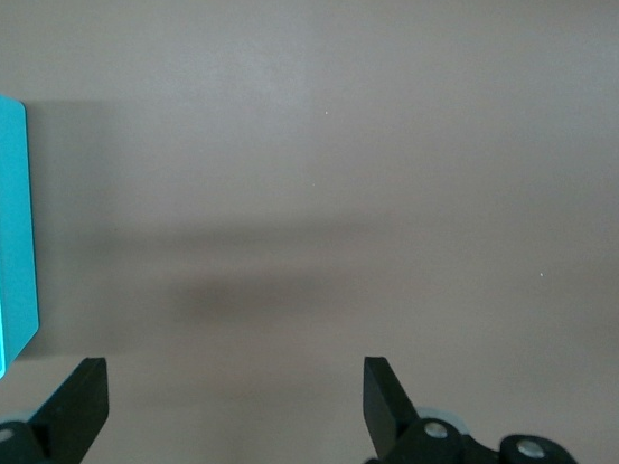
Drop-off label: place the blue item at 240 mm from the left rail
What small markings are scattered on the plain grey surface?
A few tiny pale specks
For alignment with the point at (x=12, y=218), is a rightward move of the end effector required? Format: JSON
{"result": false}
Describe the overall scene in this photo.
A mostly empty, smooth grey surface fills the view, with soft shadows and faint reflections across it. A bright blue object is partly visible at the left edge. Two black gripper fingers reach in from the bottom.
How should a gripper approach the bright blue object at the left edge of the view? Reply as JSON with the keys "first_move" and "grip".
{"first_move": "shift left until the whole object is in view", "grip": "close gently on opposite sides once its shape is clear"}
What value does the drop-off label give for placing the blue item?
240 mm
